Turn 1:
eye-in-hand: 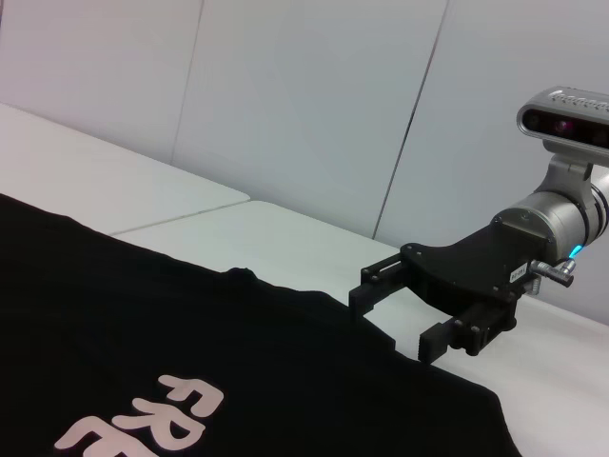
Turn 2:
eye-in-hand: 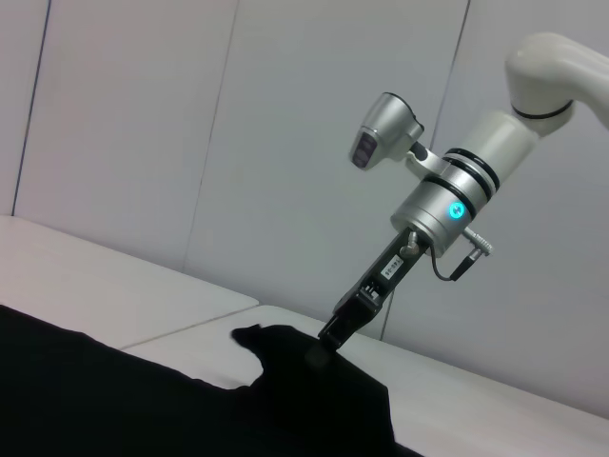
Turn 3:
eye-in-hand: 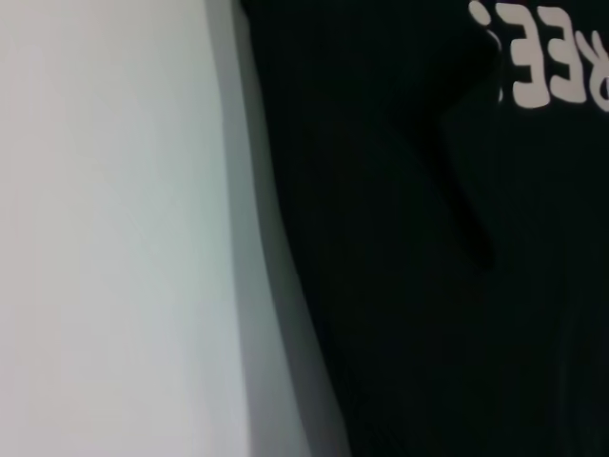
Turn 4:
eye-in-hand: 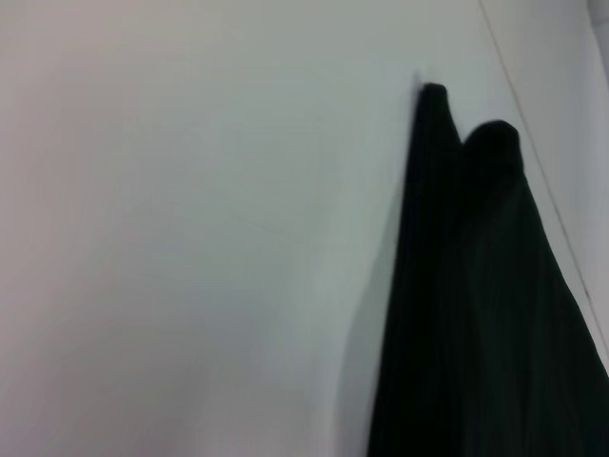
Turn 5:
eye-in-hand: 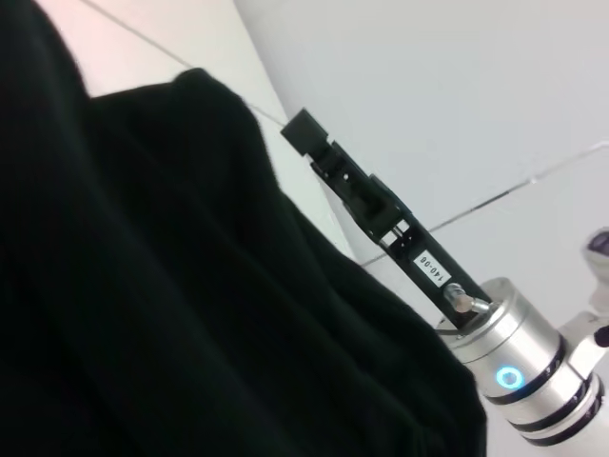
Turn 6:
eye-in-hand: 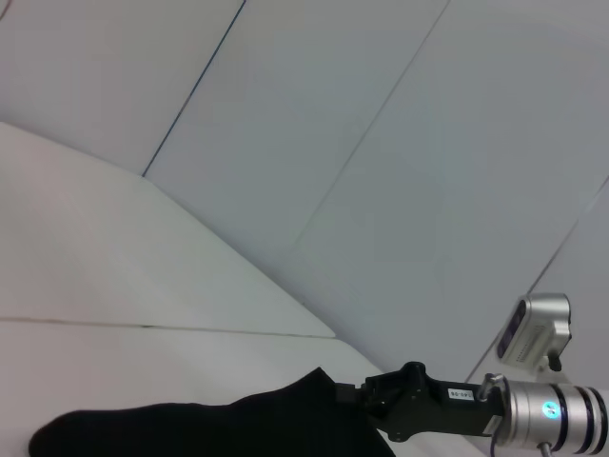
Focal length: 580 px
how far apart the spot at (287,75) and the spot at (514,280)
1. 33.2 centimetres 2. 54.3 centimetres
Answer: 2
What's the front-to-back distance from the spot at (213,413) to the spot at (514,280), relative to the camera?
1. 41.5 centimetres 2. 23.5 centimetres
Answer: 1
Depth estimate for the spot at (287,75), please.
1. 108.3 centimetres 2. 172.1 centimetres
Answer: 1
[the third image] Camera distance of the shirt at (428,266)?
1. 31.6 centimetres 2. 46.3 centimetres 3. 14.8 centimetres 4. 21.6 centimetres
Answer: 4
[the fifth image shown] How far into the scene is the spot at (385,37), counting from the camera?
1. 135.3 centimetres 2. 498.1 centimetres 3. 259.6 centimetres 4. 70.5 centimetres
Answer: 4
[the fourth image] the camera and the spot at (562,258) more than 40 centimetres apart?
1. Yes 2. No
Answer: 1
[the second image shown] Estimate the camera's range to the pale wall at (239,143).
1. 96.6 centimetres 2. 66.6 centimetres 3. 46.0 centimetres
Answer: 1
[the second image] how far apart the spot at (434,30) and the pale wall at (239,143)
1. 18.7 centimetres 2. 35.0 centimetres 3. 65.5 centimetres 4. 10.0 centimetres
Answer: 2
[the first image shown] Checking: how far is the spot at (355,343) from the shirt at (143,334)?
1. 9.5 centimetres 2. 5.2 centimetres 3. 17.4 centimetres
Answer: 3
